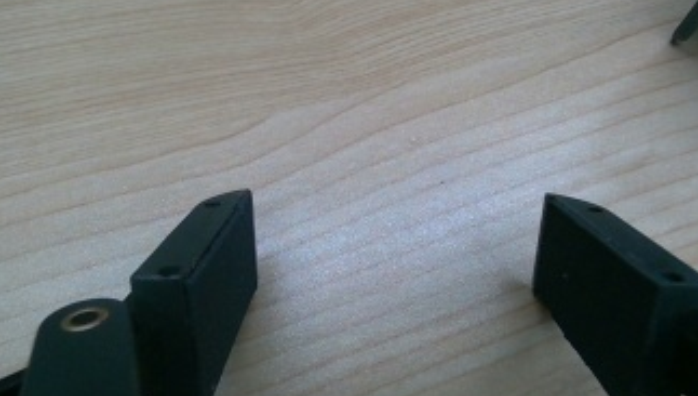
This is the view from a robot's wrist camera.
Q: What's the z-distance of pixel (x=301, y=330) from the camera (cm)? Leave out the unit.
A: 10.4
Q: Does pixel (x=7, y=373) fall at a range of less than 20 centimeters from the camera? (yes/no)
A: yes
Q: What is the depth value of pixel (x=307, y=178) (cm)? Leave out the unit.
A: 12.3
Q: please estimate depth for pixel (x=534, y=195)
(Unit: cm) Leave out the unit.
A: 12.1
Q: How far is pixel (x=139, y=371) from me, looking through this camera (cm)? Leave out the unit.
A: 5.6
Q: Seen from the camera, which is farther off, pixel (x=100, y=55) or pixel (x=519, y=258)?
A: pixel (x=100, y=55)
